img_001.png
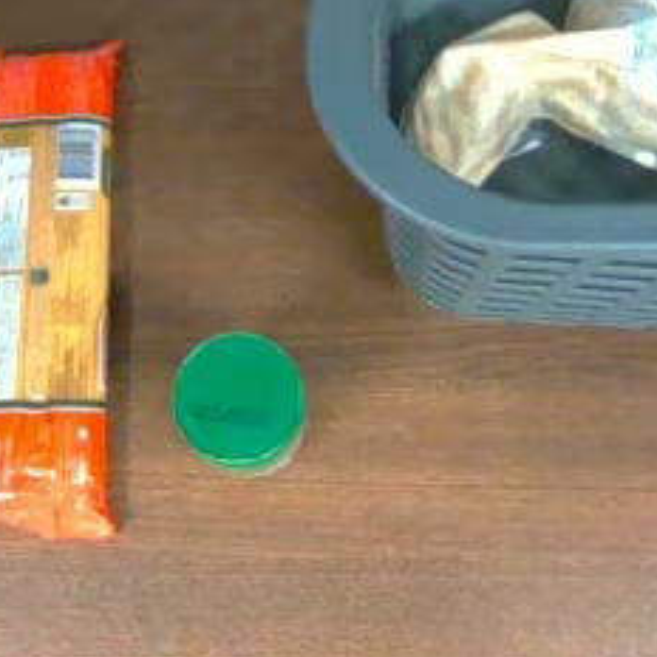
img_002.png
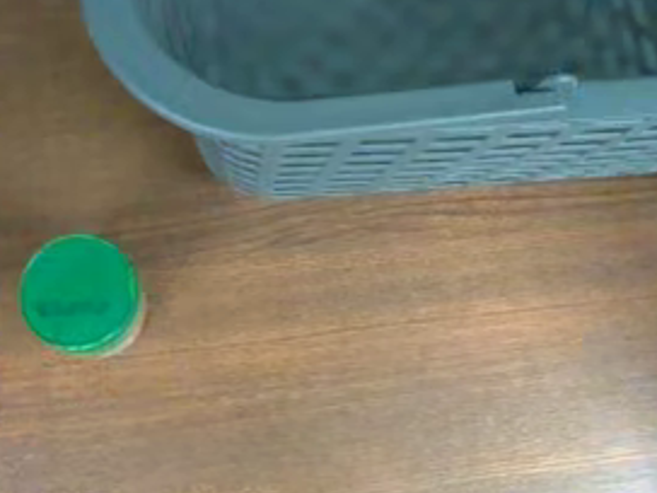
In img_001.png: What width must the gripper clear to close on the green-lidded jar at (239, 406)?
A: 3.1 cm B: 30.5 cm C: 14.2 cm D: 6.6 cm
D
